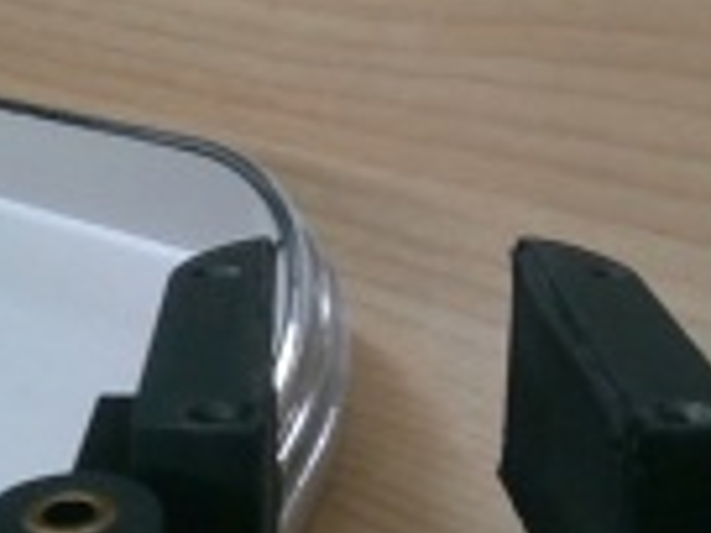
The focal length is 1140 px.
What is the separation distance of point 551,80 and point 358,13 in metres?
0.041

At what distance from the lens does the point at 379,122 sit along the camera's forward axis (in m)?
0.183

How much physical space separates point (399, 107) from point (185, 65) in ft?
0.153

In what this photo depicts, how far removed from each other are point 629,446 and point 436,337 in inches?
3.27

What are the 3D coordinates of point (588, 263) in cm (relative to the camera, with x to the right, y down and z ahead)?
(2.0, 0.0, 10.1)

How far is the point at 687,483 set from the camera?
0.247ft

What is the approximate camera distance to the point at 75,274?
177mm

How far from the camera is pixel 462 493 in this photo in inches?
5.69

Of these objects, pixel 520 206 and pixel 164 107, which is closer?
pixel 520 206

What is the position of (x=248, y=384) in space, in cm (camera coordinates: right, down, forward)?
(-0.7, 0.8, 7.6)

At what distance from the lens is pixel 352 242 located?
0.172 m

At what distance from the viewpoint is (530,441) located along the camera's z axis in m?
0.096

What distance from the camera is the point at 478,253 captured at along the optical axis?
0.163 m

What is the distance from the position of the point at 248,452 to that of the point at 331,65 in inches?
5.14

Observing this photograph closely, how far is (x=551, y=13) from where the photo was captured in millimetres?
182

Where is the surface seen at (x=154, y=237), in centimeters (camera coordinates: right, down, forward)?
(-3.1, -0.4, 17.5)

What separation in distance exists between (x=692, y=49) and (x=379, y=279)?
57 mm

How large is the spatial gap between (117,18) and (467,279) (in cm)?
10.2

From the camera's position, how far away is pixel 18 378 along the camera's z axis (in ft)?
0.562
